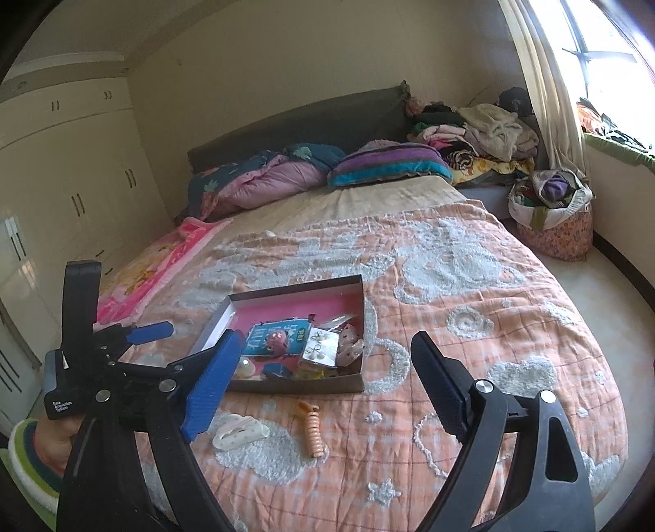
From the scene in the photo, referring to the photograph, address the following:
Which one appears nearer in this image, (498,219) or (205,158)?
(498,219)

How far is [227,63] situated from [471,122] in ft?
7.578

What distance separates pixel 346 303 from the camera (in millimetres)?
461

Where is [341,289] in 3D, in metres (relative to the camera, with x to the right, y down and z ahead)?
(0.030, 0.041, 0.484)

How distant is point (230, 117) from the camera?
6.751ft

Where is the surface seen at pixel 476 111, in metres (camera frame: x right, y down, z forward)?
(1.102, -1.144, 1.322)

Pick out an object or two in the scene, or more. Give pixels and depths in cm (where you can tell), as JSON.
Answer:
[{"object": "full laundry bag", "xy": [552, 213]}, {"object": "folded quilt", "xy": [266, 180], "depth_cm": 138.0}, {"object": "box", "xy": [295, 387], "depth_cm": 30.5}]

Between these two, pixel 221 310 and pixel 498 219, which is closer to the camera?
pixel 221 310

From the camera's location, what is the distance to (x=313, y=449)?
9.15 inches

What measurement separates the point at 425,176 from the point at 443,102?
1267 millimetres

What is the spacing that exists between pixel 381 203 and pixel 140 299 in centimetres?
97.0

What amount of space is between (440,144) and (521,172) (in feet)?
1.996

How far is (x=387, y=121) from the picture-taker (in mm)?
1751

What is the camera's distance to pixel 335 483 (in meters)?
0.200

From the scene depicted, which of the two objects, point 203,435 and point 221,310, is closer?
point 203,435

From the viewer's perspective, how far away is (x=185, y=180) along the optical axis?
7.933ft

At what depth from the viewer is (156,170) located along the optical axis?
237.3cm

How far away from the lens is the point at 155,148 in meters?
2.226
